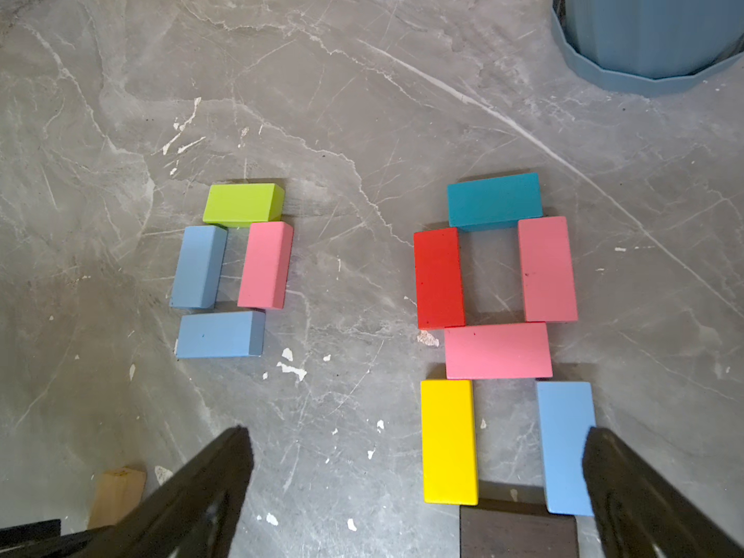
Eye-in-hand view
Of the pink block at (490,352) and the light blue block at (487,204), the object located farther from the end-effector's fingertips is the light blue block.
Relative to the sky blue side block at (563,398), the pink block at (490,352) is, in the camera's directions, 3.6cm left, 1.9cm up and 1.4cm forward.
